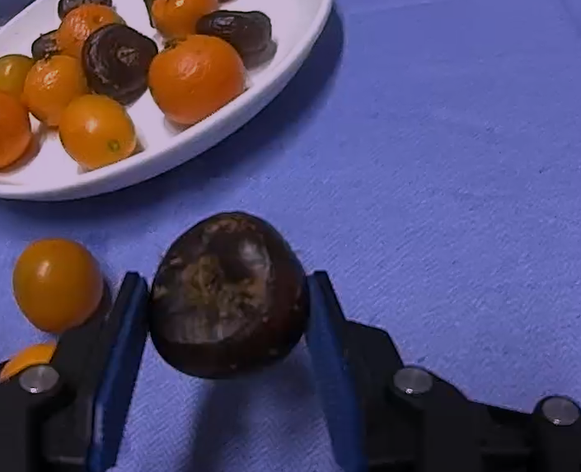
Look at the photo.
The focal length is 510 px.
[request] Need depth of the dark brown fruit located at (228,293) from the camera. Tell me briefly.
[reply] I'd estimate 11.1 cm.
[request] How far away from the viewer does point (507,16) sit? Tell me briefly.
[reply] Point (507,16) sits about 24.0 cm away.
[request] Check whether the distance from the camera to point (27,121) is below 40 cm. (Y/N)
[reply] Y.
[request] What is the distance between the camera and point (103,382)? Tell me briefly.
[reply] Depth: 8.1 cm.
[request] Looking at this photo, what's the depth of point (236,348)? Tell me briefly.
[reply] About 10.9 cm from the camera.
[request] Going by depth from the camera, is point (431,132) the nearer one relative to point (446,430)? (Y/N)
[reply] N.
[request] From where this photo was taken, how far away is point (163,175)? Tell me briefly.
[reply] 23.3 cm, roughly.
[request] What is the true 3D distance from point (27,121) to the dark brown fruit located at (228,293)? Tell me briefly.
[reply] Somewhere around 19.9 cm.
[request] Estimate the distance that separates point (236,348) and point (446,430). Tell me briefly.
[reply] Straight line: 5.1 cm.
